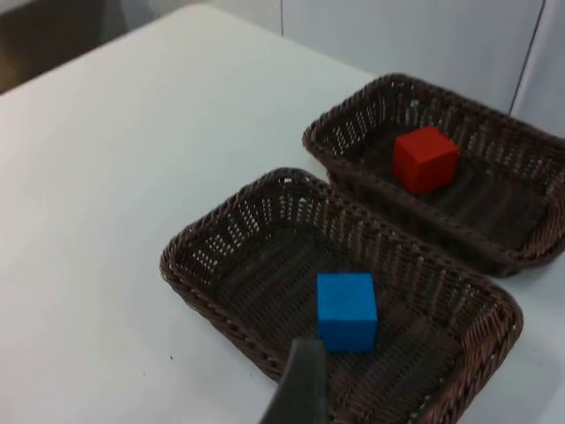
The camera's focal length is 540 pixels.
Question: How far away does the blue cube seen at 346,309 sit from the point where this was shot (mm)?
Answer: Around 454 millimetres.

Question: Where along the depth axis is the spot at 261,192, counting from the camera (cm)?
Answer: Close to 56.6 centimetres.

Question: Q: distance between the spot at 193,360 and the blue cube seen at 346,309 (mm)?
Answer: Close to 153 millimetres.

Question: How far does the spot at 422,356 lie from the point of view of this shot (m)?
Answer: The spot at 422,356 sits about 0.477 metres away.

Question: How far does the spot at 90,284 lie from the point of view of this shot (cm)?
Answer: 56.6 centimetres from the camera.

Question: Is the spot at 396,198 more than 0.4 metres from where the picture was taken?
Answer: yes

